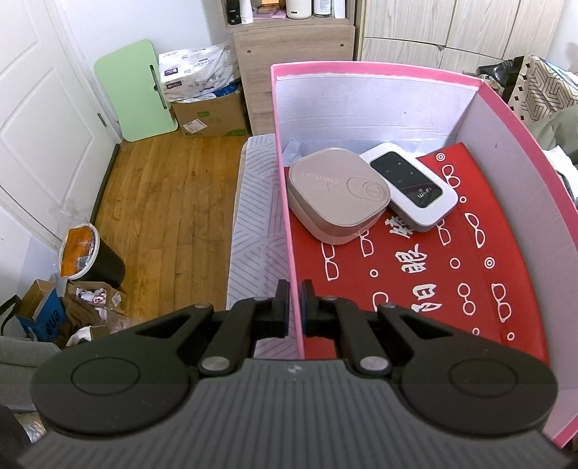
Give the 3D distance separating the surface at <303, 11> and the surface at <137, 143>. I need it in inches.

distance from the surface at <303, 11> to the surface at <137, 143> is roughly 47.7in

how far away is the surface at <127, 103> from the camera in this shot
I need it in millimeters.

The surface at <127, 103> sits 1210mm from the camera.

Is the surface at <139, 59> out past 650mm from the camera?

yes

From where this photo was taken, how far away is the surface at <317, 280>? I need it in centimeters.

The range from the camera to the surface at <317, 280> is 18.5cm.

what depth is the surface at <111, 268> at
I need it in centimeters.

The z-distance from the camera to the surface at <111, 268> is 87.6cm.

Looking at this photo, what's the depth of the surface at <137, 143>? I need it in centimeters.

The surface at <137, 143> has a depth from the camera of 140.6cm.

